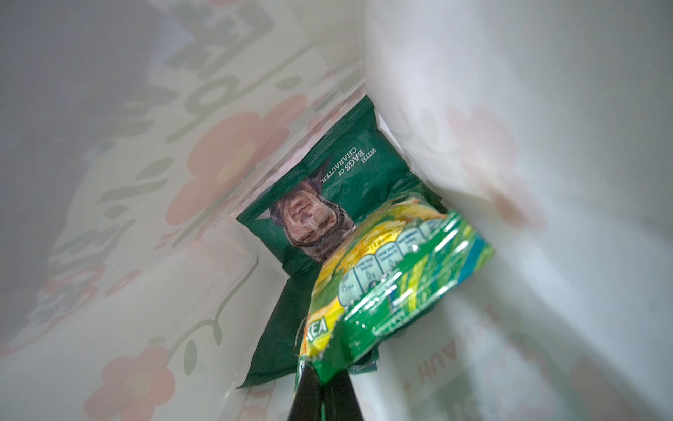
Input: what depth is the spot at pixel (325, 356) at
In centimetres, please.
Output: 7.9 centimetres.
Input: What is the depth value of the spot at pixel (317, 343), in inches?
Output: 3.2 inches.
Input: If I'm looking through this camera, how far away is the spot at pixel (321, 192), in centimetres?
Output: 26.7 centimetres.
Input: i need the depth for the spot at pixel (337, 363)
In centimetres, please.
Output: 7.8 centimetres.
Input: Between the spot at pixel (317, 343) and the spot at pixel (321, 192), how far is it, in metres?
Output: 0.199 metres.
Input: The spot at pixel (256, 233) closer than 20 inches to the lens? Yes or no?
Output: Yes.
